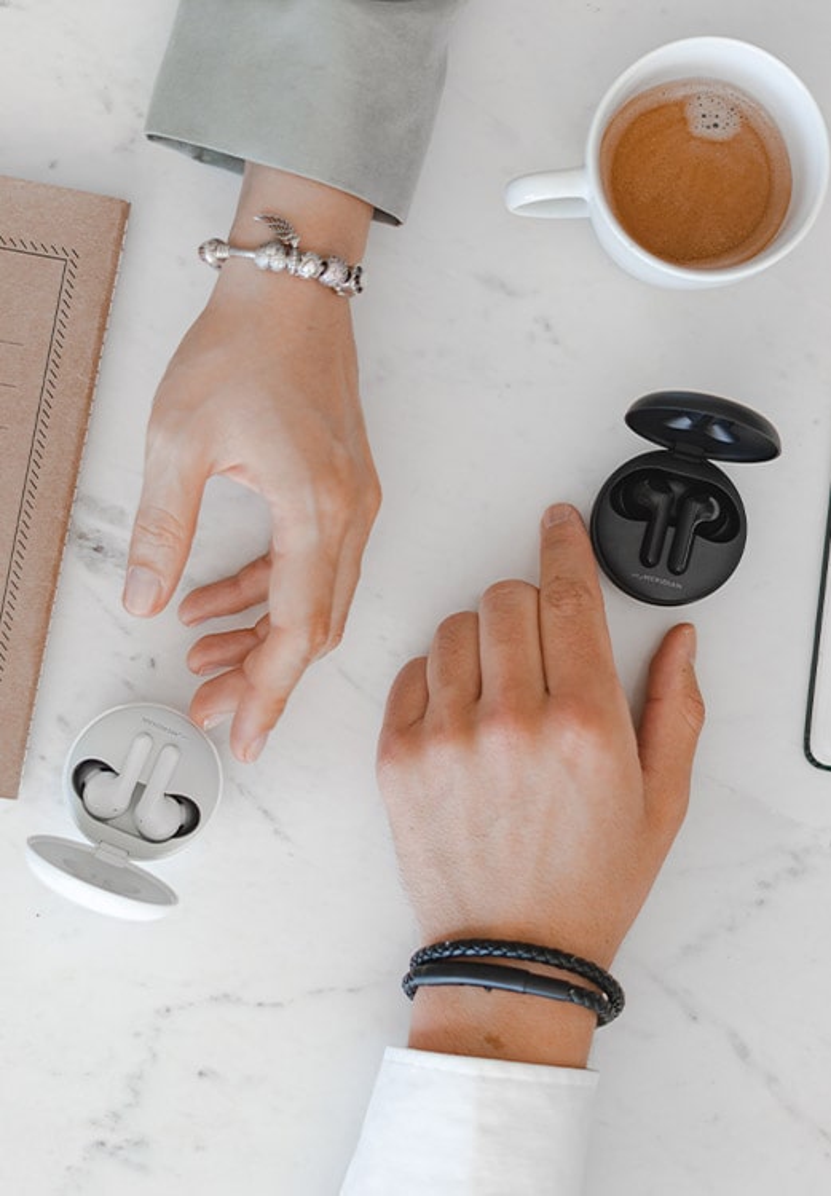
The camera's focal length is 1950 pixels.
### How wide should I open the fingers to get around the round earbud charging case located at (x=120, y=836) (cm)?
Approximately 4.8 cm.

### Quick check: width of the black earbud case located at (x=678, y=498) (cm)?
Approximately 5.0 cm.

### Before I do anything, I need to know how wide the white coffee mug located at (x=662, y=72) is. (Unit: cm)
Approximately 8.2 cm.

